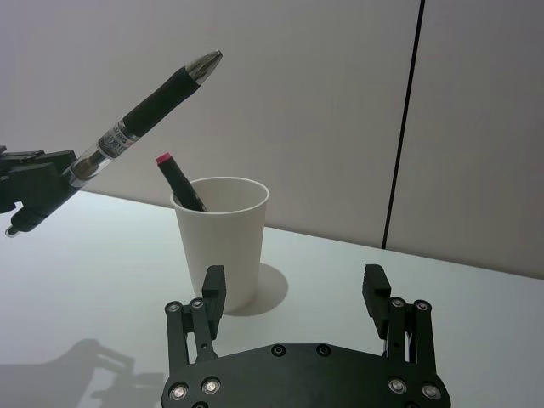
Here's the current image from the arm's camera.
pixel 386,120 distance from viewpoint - 38.1cm
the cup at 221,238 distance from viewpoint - 27.6cm
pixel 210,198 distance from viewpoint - 34.0cm
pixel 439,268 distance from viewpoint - 40.4cm
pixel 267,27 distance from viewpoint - 38.8cm
